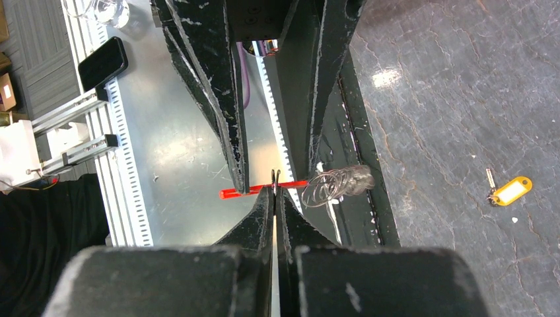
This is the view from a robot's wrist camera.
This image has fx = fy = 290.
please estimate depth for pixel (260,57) 50.5 centimeters
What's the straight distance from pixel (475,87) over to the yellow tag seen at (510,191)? 14.8 centimeters
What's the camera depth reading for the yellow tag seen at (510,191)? 37.8 centimeters
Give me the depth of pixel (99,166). 67.1 centimeters
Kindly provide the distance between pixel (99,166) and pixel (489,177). 77.1 centimeters
